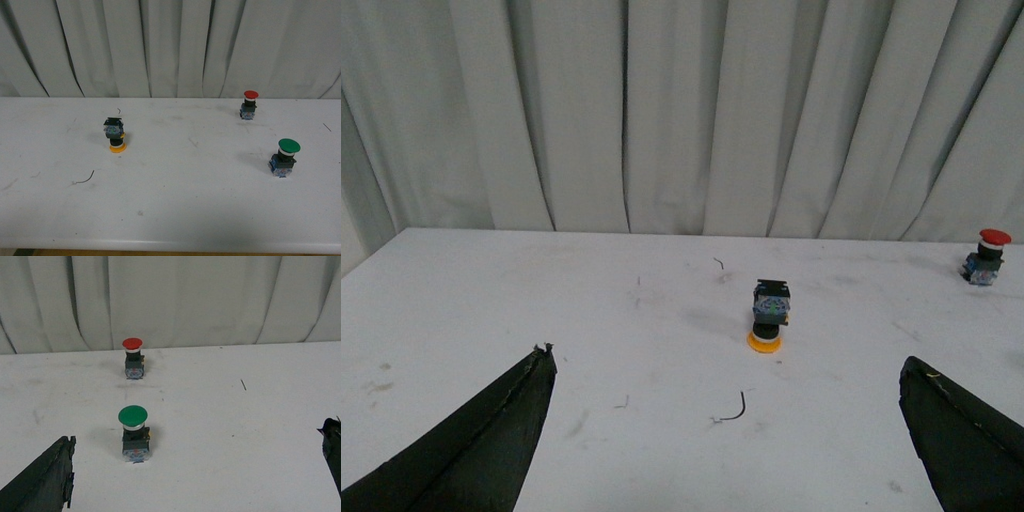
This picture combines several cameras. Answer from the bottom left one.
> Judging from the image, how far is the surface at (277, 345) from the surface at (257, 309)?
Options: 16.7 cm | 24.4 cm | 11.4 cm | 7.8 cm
11.4 cm
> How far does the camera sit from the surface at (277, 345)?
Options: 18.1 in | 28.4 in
28.4 in
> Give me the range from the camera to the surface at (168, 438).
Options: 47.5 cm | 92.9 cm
47.5 cm
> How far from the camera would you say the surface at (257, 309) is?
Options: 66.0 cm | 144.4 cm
66.0 cm
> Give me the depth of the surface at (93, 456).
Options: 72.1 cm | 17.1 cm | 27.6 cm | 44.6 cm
44.6 cm
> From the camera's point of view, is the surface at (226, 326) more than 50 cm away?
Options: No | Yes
Yes
